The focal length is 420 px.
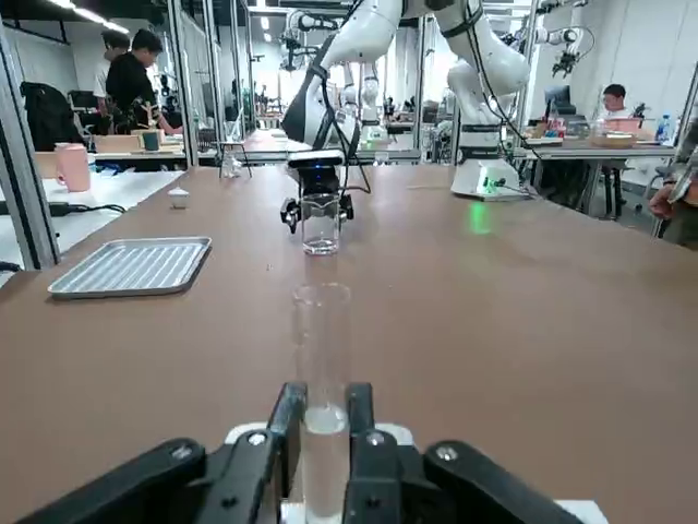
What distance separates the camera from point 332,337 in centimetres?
14.7

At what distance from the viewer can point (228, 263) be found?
2.425 feet

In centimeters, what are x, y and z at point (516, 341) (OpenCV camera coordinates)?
(19.5, 8.6, 49.8)

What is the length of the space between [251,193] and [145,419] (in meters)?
1.01

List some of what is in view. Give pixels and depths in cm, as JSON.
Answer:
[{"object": "tube", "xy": [323, 371], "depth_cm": 14.7}]

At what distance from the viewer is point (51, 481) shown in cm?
31.2

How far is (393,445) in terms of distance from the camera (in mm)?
105

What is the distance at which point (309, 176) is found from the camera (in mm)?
830

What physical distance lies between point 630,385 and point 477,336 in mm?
160

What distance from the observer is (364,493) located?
0.264ft

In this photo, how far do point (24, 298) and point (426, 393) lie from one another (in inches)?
22.95

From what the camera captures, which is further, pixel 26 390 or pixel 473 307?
pixel 473 307

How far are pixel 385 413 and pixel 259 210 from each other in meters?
0.82

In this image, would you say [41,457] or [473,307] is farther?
[473,307]

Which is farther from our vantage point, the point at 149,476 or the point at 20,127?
the point at 20,127

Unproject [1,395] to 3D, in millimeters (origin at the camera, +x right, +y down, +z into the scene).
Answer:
(-336, 123, 404)

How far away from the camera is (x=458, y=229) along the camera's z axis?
0.94m

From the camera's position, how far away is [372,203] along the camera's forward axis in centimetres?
117.3
